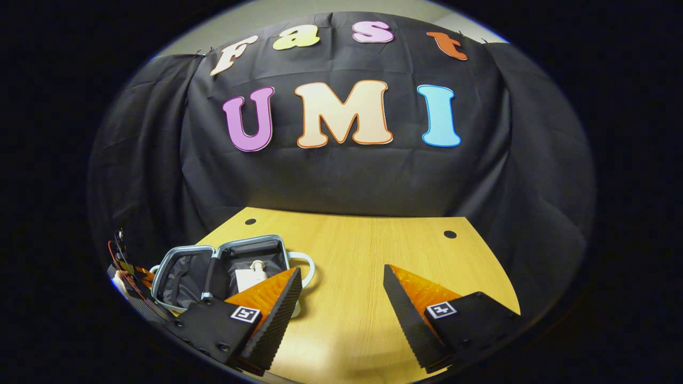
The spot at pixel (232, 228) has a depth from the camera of 0.661 m.
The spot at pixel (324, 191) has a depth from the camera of 0.720 m.
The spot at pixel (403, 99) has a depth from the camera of 0.556 m.
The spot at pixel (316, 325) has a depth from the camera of 0.278 m.
